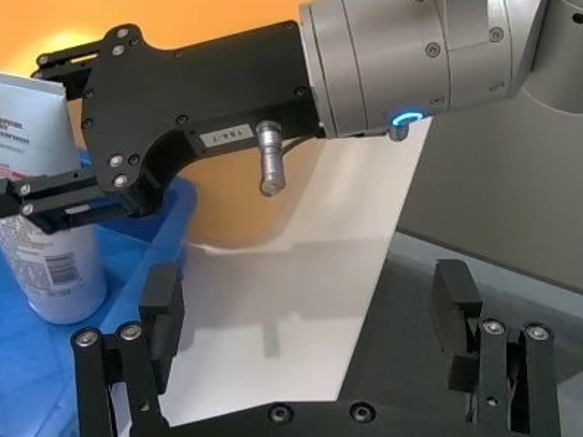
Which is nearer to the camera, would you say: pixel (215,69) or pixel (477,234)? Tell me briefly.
Of pixel (215,69) and pixel (477,234), the shallower in depth is pixel (215,69).
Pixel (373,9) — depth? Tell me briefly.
The depth of pixel (373,9) is 0.209 m.
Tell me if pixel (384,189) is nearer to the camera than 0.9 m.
yes
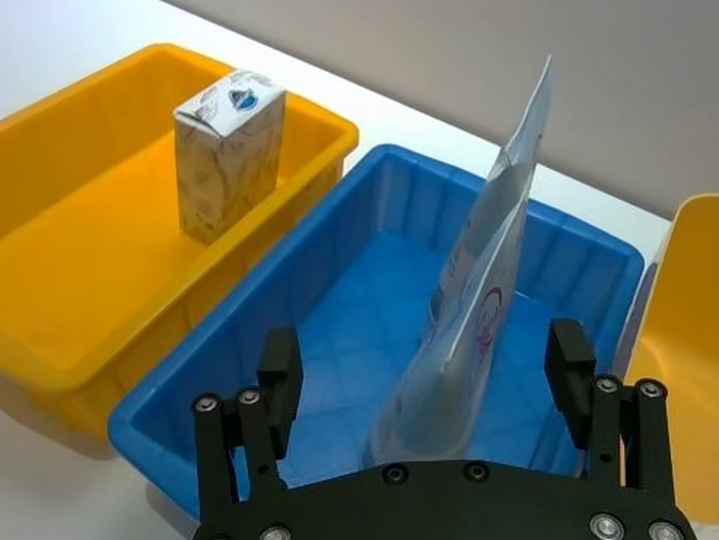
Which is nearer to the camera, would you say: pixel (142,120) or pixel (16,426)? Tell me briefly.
Of pixel (142,120) and pixel (16,426), the shallower in depth is pixel (16,426).
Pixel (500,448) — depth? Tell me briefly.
The depth of pixel (500,448) is 0.321 m.
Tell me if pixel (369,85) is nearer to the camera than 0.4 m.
no
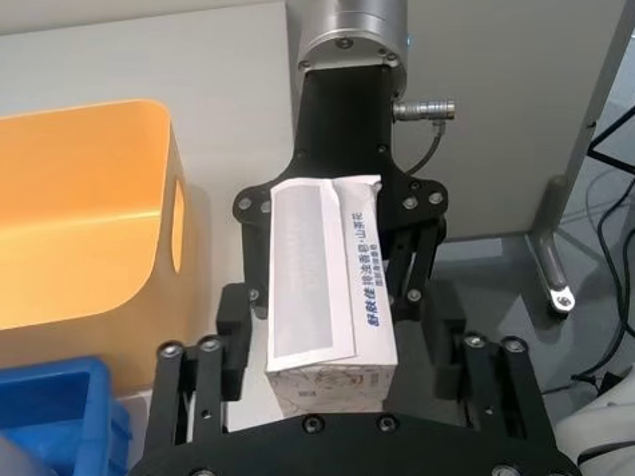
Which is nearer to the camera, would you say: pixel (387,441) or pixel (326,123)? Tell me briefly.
Of pixel (387,441) and pixel (326,123), the shallower in depth is pixel (387,441).
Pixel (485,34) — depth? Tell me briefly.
The depth of pixel (485,34) is 0.850 m.
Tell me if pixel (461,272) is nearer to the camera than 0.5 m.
no
